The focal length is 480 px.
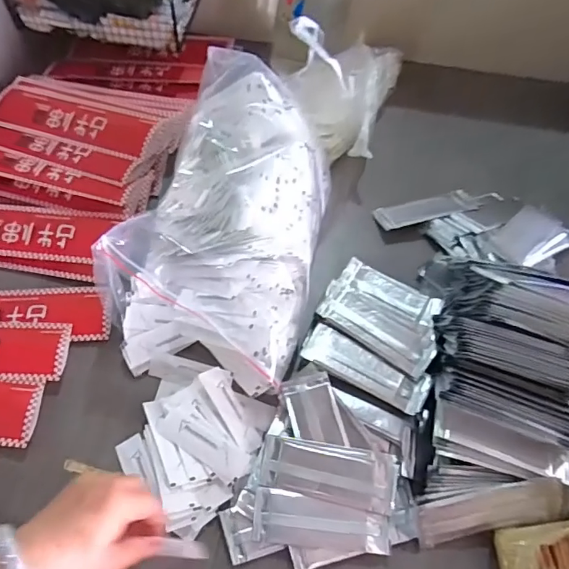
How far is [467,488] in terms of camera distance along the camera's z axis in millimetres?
437

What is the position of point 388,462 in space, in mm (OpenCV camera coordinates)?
(95, 171, 456)

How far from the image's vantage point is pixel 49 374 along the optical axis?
0.475 m

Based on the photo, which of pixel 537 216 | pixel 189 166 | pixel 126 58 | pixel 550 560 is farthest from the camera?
pixel 126 58

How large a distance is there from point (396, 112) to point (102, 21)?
46.3 cm

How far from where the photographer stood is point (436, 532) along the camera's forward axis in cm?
43.3

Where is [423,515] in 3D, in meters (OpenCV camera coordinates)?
(0.122, 0.209, 0.430)

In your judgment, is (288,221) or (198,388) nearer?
(198,388)

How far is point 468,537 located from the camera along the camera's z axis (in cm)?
44.9

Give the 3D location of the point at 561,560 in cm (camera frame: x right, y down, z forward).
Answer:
(23.1, 23.7, 42.1)

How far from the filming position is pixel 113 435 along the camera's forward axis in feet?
1.505

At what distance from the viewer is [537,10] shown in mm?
814

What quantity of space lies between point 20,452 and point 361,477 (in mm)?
344

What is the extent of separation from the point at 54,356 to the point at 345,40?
2.163 feet

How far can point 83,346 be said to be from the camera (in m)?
0.508

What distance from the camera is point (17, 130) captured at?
2.153 feet

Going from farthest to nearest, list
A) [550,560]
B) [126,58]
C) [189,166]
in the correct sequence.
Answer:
[126,58] → [189,166] → [550,560]

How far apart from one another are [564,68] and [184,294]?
2.353 ft

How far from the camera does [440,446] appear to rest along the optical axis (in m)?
0.451

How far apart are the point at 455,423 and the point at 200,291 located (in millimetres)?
279

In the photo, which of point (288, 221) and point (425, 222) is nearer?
point (288, 221)

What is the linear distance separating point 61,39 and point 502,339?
2.665 feet
